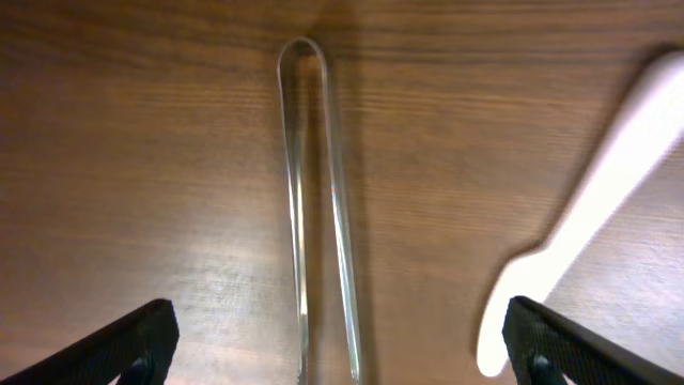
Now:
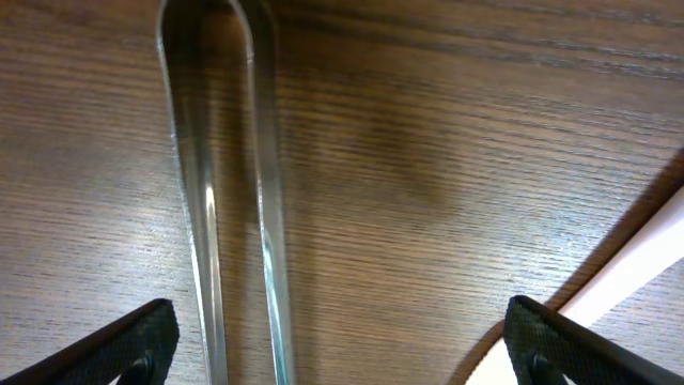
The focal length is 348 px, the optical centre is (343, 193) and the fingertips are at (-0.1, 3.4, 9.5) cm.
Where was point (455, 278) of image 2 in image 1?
[468, 220]
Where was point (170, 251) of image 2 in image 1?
[272, 209]
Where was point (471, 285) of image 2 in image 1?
[481, 225]
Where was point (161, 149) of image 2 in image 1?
[271, 140]
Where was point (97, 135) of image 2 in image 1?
[234, 134]
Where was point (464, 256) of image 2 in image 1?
[471, 201]
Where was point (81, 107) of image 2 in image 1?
[227, 118]
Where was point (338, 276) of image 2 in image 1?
[383, 223]
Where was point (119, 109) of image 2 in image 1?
[247, 117]
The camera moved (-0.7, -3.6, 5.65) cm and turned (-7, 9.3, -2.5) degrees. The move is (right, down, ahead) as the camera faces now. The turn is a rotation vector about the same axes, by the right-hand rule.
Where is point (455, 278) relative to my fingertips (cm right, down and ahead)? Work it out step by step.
In image 1: (468, 220)
Lens distortion: small
Without the rotation = (468, 220) rotated by (7, -9.3, 2.5) degrees = (407, 181)
Disparity in y = 181 - 278 = -97 px
Pixels from centre = 181 - 193 = -12 px
Depth = (focal length · move down - pixels from centre · move ahead) / disparity = (348 · (-3.6) - (-12) · 5.65) / (-97) = (-1252.8 - (-67.8)) / (-97) = -1185 / (-97) = 12.2 cm
Right of the camera = (x - centre x) · depth / focal length = (455 - 343) · 12.2 / 348 = 3.9 cm
Down from the camera = (y - centre y) · depth / focal length = (278 - 193) · 12.2 / 348 = 3.0 cm
From the fingertips = (right, down, depth) - fingertips = (3.9, 3.0, 12.2) - (-0.1, 3.4, 9.5) = (4.0, -0.4, 2.7) cm
Between the fingers? no
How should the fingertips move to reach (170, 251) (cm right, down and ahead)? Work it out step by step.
In image 1: (272, 209)
Lens distortion: small
Without the rotation = (272, 209) rotated by (7, -9.3, 2.5) degrees = (211, 162)
Disparity in y = 162 - 251 = -89 px
Pixels from centre = 162 - 193 = -31 px
Depth = (focal length · move down - pixels from centre · move ahead) / disparity = (348 · (-3.6) - (-31) · 5.65) / (-89) = (-1252.8 - (-175.15)) / (-89) = -1077.65 / (-89) = 12.1 cm
Right of the camera = (x - centre x) · depth / focal length = (170 - 343) · 12.1 / 348 = -6.0 cm
Down from the camera = (y - centre y) · depth / focal length = (251 - 193) · 12.1 / 348 = 2.0 cm
From the fingertips = (right, down, depth) - fingertips = (-6.0, 2.0, 12.1) - (-0.1, 3.4, 9.5) = (-5.9, -1.4, 2.6) cm
Between the fingers? no
